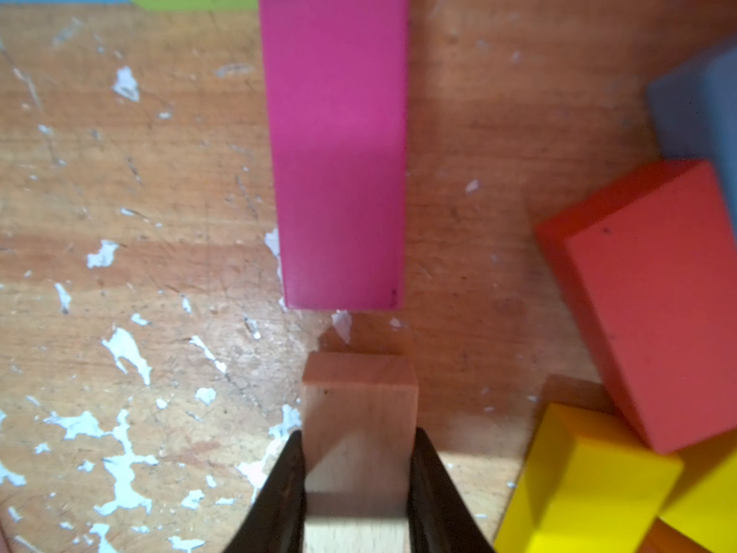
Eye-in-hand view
<question>Checking: how far is the surface at 271,197 from my camera right now?</question>
<answer>around 82 millimeters</answer>
<question>Which is further off, the surface at 8,507 or the surface at 0,195?</question>
<answer>the surface at 8,507</answer>
<question>Which one is more in the foreground, the surface at 185,70 or the surface at 65,385?</question>
<answer>the surface at 185,70</answer>
<question>Can you tell how far the surface at 353,250 is from the camera?</question>
<answer>around 69 millimeters</answer>
<question>What distance separates the surface at 277,280 from the camera?</question>
<answer>around 88 millimeters</answer>
<question>How far from the surface at 185,70 is the surface at 271,197?</question>
<answer>around 35 millimeters</answer>
